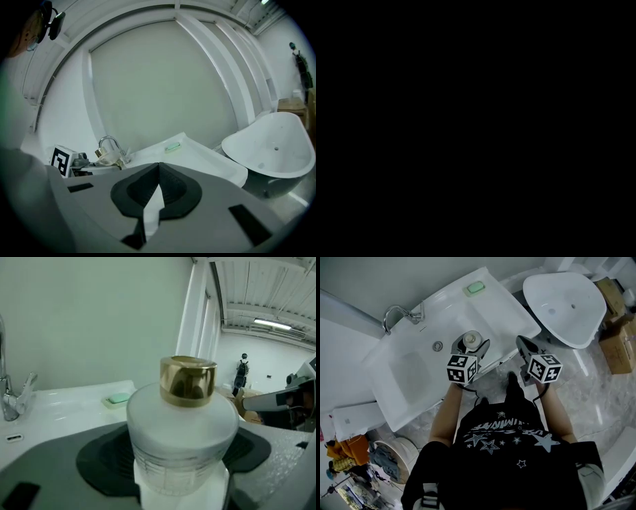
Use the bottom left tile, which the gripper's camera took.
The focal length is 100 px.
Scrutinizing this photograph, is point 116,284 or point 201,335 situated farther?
point 201,335

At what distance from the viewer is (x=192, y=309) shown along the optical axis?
3.625 feet

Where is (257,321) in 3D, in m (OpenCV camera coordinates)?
(2.982, -1.831, 1.888)

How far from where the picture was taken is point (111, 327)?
530 millimetres

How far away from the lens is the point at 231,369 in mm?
3571

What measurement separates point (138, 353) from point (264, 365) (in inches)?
190.45

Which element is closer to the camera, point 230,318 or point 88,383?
point 88,383

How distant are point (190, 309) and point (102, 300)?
3.760 ft

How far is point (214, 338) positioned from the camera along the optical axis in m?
2.612

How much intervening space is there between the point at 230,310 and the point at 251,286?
1038 mm

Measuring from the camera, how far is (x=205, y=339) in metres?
2.015

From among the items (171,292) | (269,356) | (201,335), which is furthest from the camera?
(269,356)

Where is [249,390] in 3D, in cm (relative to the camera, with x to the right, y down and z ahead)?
(189.7, 20.4, 167.4)

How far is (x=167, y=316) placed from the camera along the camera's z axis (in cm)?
90.4

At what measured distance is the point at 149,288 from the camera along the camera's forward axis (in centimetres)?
60.9

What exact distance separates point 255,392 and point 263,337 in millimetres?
3317

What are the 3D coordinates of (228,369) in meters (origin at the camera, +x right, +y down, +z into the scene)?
(2.910, -0.542, 3.646)

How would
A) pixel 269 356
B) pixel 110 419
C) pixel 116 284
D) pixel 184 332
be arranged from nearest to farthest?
pixel 110 419 → pixel 116 284 → pixel 184 332 → pixel 269 356

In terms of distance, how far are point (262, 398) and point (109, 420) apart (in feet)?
1.380

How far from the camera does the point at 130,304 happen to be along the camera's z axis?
1.839 feet

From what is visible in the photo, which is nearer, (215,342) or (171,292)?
(171,292)

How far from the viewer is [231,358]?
350.3cm

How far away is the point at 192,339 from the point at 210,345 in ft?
3.668
